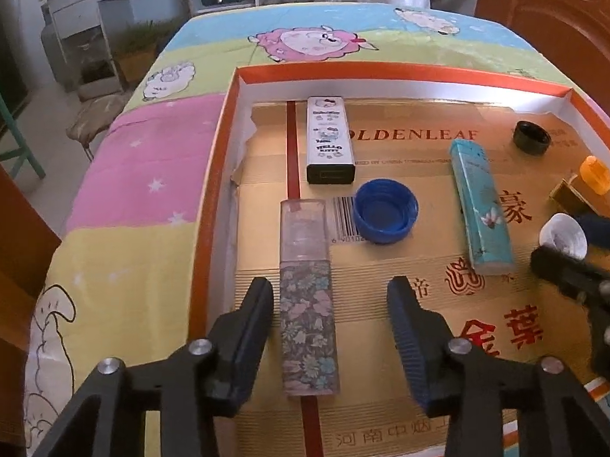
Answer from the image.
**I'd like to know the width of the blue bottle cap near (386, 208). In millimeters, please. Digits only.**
30

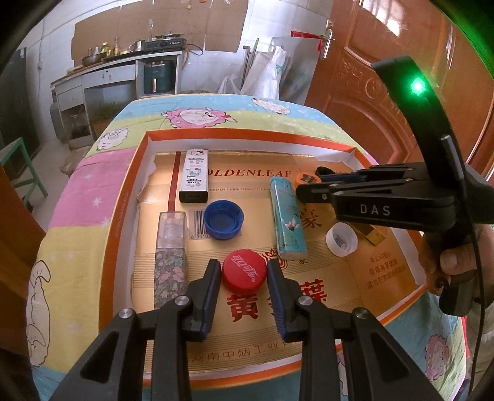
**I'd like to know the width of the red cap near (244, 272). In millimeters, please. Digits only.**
29

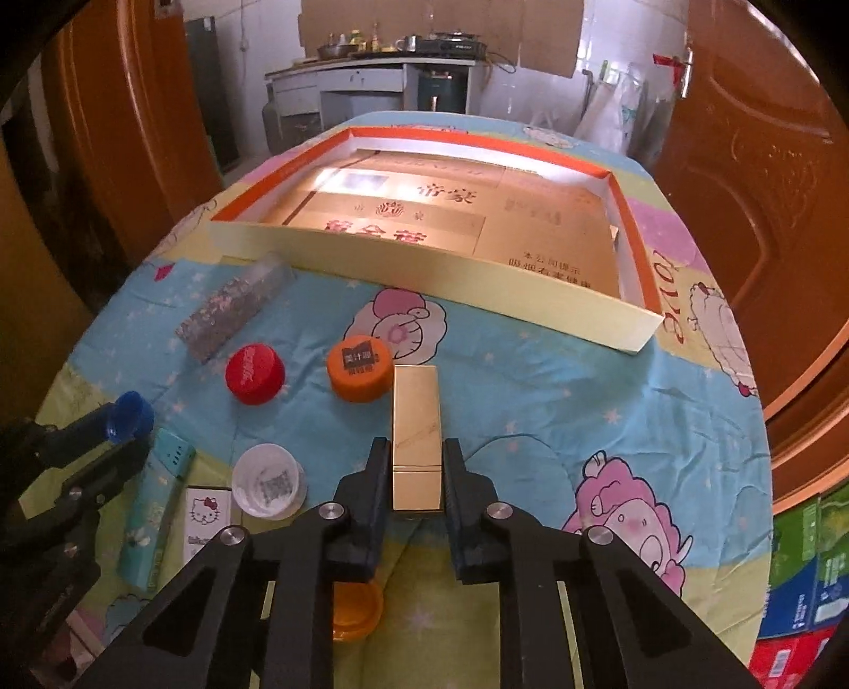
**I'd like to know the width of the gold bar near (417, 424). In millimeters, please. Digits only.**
18

